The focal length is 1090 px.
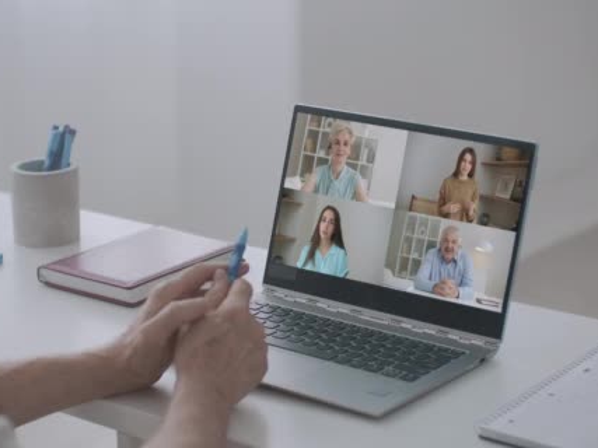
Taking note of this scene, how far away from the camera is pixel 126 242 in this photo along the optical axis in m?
1.64

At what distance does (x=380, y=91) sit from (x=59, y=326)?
66.5 inches

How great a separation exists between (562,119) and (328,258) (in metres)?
1.43

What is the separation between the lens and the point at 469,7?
2719mm

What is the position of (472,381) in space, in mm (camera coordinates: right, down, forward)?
(197, 179, 1241)

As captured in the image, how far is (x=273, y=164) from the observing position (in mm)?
3124

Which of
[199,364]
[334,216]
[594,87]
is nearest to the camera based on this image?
[199,364]

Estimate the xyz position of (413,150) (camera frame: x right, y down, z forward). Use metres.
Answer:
(0.14, -0.09, 1.35)

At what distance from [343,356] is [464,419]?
18 cm

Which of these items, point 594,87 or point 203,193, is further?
point 203,193

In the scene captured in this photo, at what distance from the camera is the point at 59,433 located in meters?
2.47

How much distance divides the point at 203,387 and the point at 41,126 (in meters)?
2.36

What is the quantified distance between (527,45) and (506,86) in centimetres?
11

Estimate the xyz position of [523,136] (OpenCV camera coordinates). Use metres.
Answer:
(0.56, -0.22, 2.74)

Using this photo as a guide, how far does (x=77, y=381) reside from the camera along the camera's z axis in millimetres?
1174

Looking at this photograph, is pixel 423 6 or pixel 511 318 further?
pixel 423 6

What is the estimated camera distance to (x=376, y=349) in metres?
1.29

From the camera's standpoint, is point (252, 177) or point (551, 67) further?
point (252, 177)

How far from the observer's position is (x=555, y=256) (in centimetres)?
277

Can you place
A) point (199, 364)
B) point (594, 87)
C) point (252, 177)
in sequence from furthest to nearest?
point (252, 177), point (594, 87), point (199, 364)

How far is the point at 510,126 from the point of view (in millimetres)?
2743

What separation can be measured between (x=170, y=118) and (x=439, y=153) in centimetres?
205

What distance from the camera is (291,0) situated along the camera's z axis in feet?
9.72
